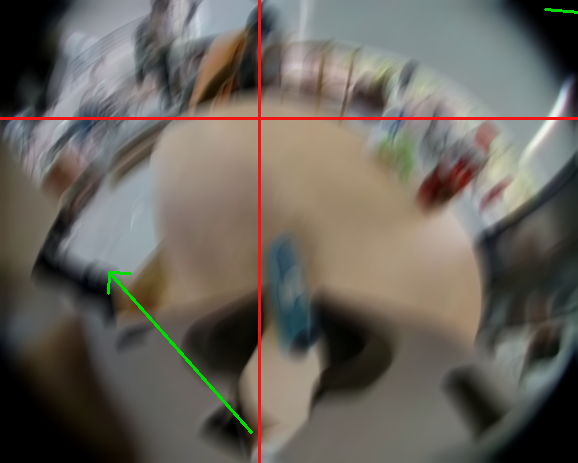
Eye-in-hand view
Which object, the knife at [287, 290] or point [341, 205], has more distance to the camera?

Farther: point [341, 205]

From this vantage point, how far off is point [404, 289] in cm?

12 cm.

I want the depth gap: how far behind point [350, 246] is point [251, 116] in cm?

16 cm, approximately.

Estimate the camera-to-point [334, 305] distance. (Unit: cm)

8 cm or so.

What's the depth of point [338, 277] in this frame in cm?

13 cm, roughly.

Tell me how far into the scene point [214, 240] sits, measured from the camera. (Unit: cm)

Roughly 14 cm from the viewpoint.

